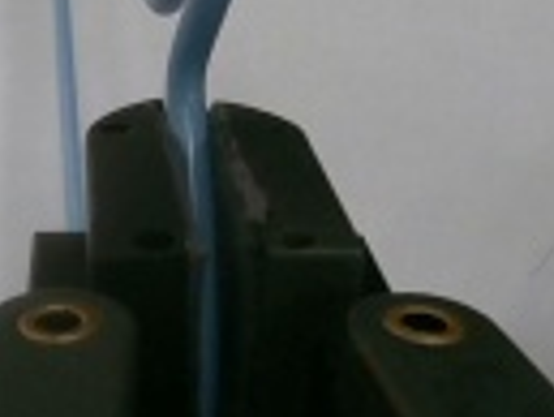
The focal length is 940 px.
The offset in depth of the spot at column 337, row 75 relative to the spot at column 285, row 384 is 230 millimeters.
Looking through the camera, the spot at column 221, row 294 is about 100 millimeters away.
Comparing the spot at column 384, row 62 and the spot at column 277, row 272, the more distant object is the spot at column 384, row 62.
Looking through the camera, the spot at column 508, row 367 is about 78 millimeters away.
The distance from the camera to the spot at column 281, row 15 comes out to 329 millimeters.
The actual distance between the spot at column 337, row 75 and the spot at column 285, row 384 is close to 239 millimeters.
The real-world distance between the spot at column 221, row 294 and the spot at column 508, row 367 is approximately 33 millimeters.
